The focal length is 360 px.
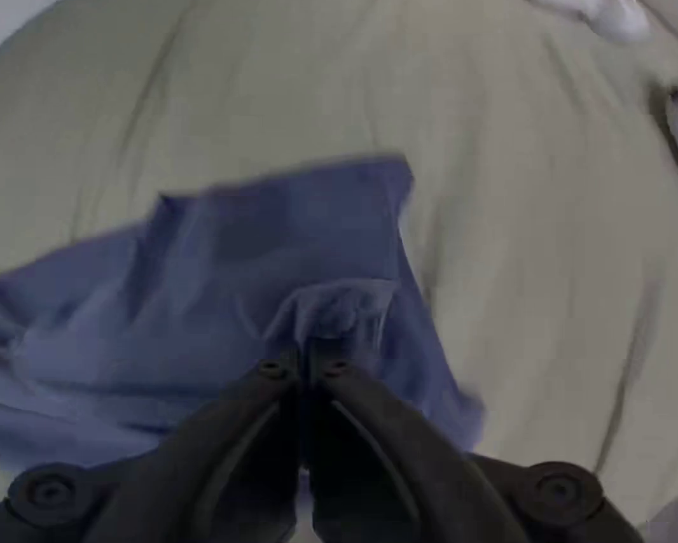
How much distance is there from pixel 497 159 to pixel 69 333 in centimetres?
31.5

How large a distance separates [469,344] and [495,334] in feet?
0.048

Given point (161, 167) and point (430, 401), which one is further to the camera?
point (161, 167)

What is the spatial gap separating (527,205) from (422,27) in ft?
0.636

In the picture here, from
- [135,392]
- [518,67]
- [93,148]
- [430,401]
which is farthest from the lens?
[93,148]

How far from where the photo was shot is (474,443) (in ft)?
0.537

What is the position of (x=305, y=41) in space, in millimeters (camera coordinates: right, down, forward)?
(-28, -210, 284)

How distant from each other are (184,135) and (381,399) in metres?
0.268

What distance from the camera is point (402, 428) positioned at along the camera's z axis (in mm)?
72

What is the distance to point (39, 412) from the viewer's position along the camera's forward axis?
192 millimetres

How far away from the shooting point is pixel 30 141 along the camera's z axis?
31.8 centimetres

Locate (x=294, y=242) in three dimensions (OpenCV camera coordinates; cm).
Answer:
(-2.6, -1.7, 21.1)

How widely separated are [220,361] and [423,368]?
108 mm

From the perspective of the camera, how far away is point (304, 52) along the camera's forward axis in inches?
10.94

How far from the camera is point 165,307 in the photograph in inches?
8.18

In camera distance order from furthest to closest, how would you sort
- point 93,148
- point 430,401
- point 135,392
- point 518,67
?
point 93,148, point 518,67, point 135,392, point 430,401

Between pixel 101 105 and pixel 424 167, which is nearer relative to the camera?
pixel 424 167

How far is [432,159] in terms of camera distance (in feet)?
0.729

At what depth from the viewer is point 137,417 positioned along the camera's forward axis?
0.188 metres

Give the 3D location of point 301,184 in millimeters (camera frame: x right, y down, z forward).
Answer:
(-24, -56, 229)

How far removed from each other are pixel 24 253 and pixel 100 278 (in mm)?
125

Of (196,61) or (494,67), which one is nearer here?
(494,67)

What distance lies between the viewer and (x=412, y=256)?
20.3 centimetres
